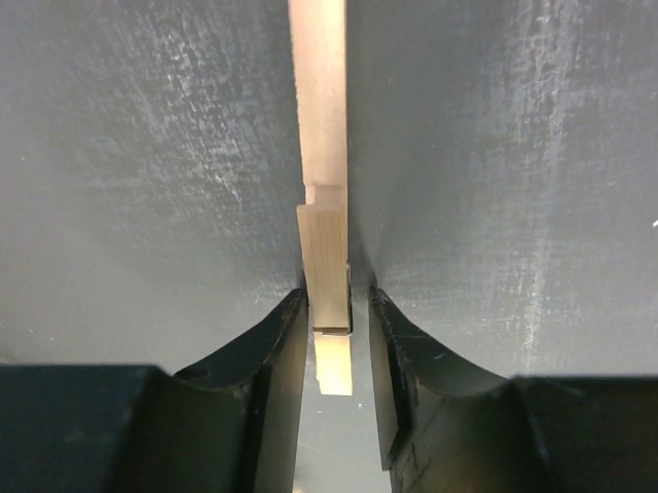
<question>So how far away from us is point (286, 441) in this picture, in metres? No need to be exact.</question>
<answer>Close to 0.09 m.</answer>
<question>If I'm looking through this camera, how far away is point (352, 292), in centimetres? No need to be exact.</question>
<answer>Estimated at 15 cm.</answer>
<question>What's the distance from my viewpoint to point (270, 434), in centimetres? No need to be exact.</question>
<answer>Around 7 cm.</answer>
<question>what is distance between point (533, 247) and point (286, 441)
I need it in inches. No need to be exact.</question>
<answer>My estimate is 4 in.</answer>
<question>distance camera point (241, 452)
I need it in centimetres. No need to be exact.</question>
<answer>About 6 cm.</answer>
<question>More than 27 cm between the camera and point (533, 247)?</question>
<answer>No</answer>
